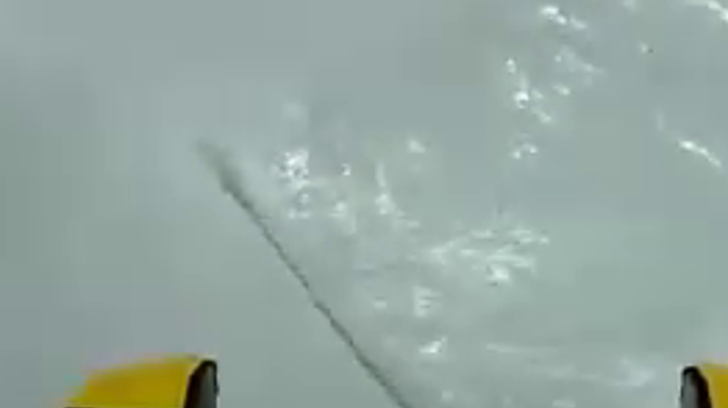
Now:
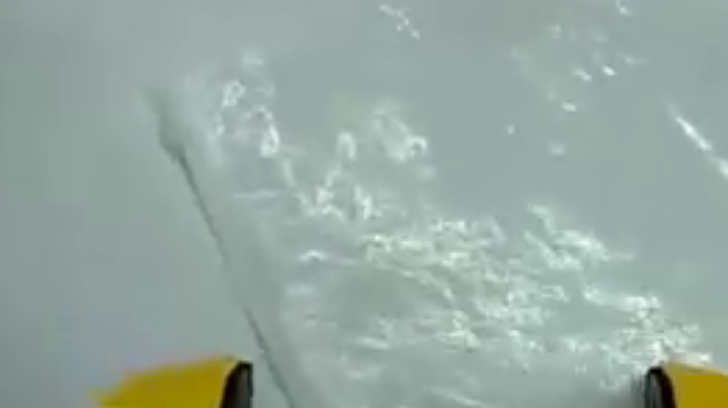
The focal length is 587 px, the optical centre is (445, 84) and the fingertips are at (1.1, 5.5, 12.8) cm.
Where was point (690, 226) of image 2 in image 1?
[668, 210]
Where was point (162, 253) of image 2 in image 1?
[236, 282]
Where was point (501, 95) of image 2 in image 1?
[488, 116]
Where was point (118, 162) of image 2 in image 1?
[175, 207]
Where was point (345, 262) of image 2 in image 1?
[398, 270]
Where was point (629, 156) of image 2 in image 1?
[608, 156]
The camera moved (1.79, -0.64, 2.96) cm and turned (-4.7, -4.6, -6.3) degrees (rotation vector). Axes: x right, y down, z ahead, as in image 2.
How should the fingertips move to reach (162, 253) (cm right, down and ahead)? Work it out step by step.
Match in image 1: (236, 282)
Lens distortion: too large to triangulate
Estimated depth: about 14.5 cm
Right of the camera: about -7.9 cm
Down from the camera: about 4.7 cm
From the fingertips = (right, down, depth) - fingertips = (-7.9, 4.7, 14.5) - (1.1, 5.5, 12.8) = (-9.0, -0.8, 1.7) cm
Between the fingers? no
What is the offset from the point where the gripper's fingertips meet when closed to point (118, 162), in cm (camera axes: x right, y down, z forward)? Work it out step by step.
Match in image 1: (175, 207)
Lens distortion: too large to triangulate
Estimated depth: about 16.6 cm
Right of the camera: about -10.5 cm
Down from the camera: about 2.5 cm
From the fingertips = (right, down, depth) - fingertips = (-10.5, 2.5, 16.6) - (1.1, 5.5, 12.8) = (-11.6, -3.0, 3.8) cm
Between the fingers? no
